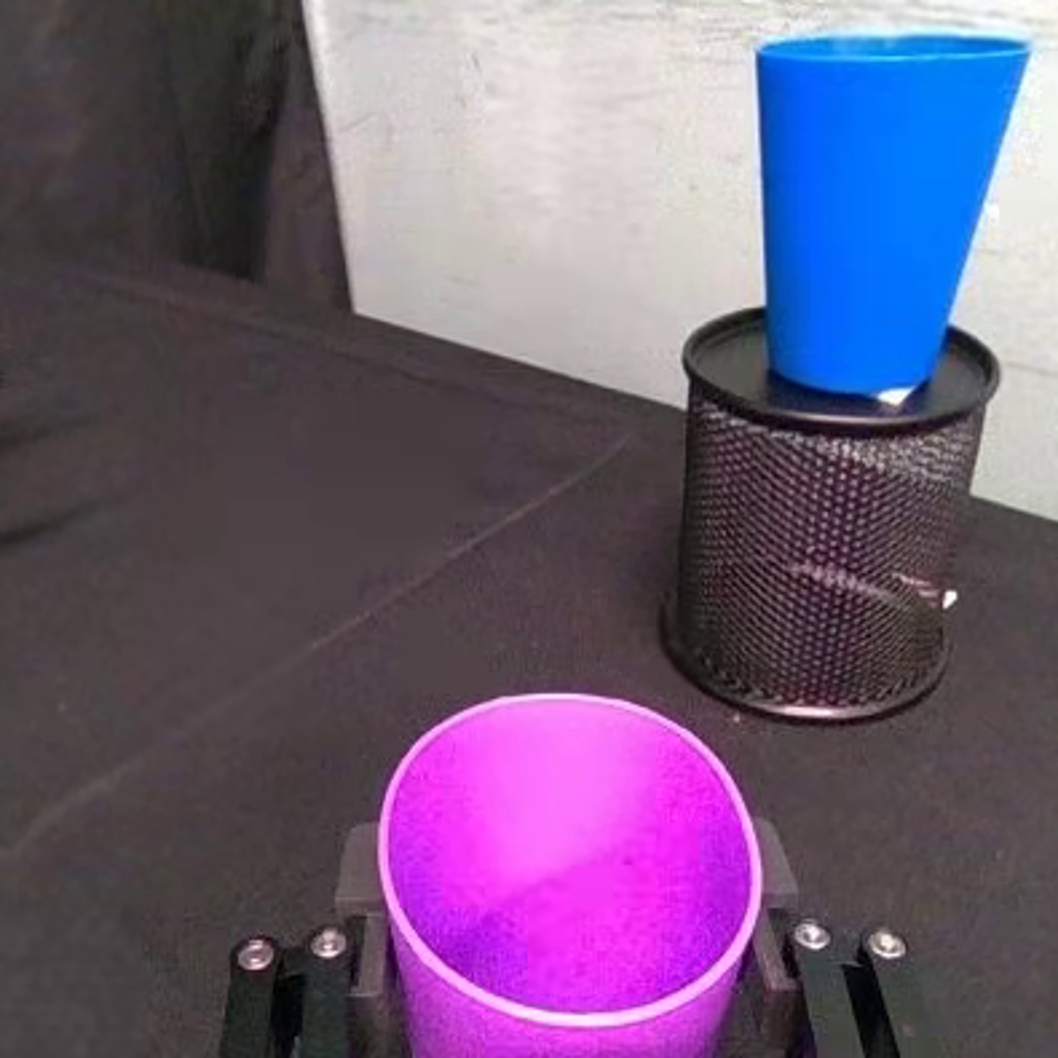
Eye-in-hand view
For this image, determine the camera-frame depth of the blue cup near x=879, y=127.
23.7 cm
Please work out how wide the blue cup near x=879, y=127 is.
5.0 cm
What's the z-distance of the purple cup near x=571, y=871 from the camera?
17.2 cm
